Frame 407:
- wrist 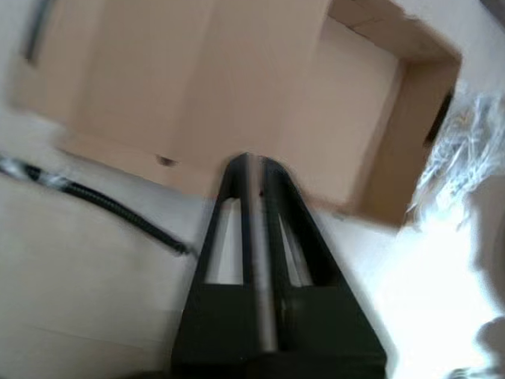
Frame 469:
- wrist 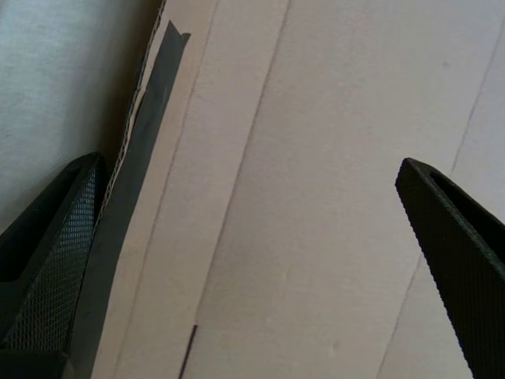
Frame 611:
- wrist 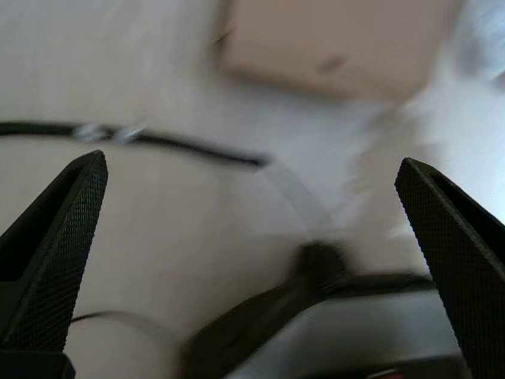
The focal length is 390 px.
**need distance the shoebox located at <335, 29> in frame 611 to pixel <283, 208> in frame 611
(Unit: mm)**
327 millimeters

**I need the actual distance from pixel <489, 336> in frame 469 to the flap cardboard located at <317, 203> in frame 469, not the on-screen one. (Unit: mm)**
98 millimeters

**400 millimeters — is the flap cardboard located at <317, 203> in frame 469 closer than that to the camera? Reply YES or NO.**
YES

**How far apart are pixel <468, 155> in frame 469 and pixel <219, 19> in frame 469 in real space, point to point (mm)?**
160 millimeters

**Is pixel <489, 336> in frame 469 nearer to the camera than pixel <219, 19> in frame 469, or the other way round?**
Pixel <489, 336> in frame 469

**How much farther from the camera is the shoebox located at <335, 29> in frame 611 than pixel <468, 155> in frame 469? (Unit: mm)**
342 millimeters

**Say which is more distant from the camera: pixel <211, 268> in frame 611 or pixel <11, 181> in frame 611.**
Pixel <211, 268> in frame 611

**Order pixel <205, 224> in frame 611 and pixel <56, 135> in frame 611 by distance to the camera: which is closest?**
Pixel <56, 135> in frame 611

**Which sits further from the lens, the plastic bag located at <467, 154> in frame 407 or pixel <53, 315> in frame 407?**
The plastic bag located at <467, 154> in frame 407

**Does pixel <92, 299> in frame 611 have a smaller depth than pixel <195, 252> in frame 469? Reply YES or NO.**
NO

